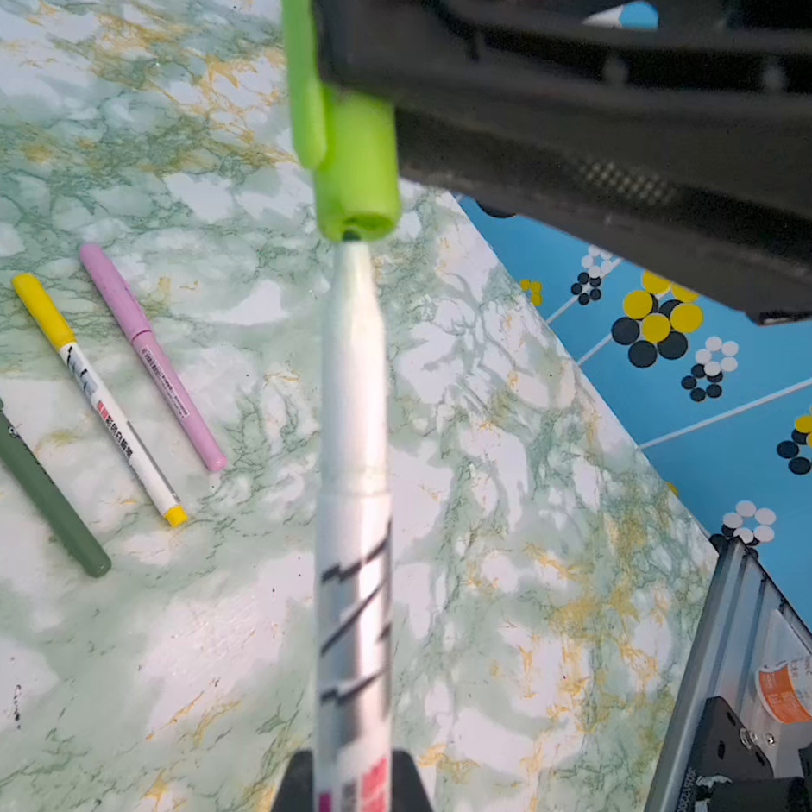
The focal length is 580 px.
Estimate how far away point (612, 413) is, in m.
0.586
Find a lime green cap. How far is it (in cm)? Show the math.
Location: (343, 121)
Edge pixels: (290, 107), (380, 99)
Apparent size = √((380 − 290)² + (107 − 99)²) = 90 px
Real size ≈ 1.1 cm
Distance from the camera = focal length × real size / apparent size = 580 × 1.1 / 90 = 7.1 cm
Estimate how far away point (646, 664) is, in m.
0.436
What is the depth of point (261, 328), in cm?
37.4
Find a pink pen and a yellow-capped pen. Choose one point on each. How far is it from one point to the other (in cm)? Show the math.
Pink pen: at (135, 325), depth ≈ 31.0 cm
Yellow-capped pen: at (27, 286), depth ≈ 28.6 cm
Offset across the image ≈ 4.7 cm
Depth offset = 31.0 − 28.6 = 2.4 cm
Distance = √(offset across the image² + depth offset²) = √(4.7² + 2.4²) = 5.3 cm
